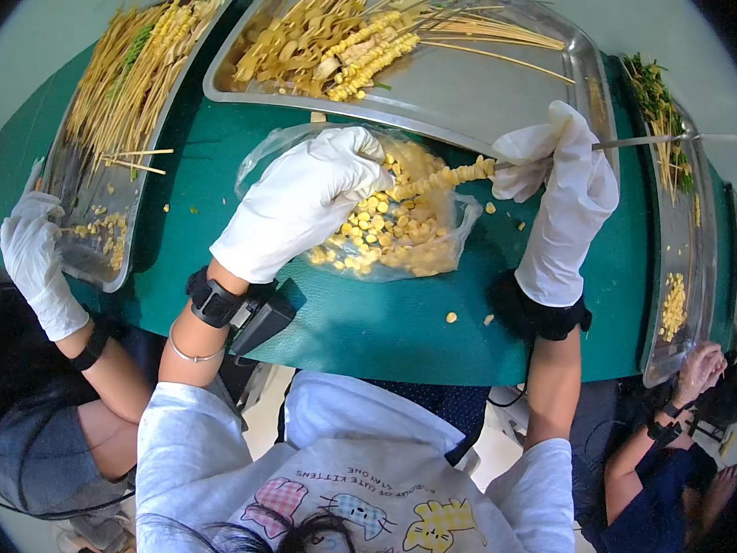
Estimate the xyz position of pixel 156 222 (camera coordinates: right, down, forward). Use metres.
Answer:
(-0.253, -0.065, 0.266)

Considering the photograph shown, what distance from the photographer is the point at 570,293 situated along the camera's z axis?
17.8cm

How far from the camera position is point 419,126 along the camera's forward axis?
0.221 meters

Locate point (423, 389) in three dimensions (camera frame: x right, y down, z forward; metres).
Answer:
(0.080, 0.162, 0.381)

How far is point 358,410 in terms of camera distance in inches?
14.09

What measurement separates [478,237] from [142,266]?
39.2 centimetres

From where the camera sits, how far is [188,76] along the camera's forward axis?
0.833 feet

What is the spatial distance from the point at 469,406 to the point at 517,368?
0.495ft

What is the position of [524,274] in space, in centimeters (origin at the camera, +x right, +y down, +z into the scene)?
(12.6, -0.1, 20.5)

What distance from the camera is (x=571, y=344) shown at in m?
0.214

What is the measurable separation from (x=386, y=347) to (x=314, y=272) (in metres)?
0.104

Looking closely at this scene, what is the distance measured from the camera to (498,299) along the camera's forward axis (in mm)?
278

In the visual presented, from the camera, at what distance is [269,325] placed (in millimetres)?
244

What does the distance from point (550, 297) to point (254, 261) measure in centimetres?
22.6

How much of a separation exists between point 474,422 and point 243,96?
1.771 ft

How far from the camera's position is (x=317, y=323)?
0.283 metres

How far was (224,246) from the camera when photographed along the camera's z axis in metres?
0.199

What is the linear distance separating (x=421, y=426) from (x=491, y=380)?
0.434 feet
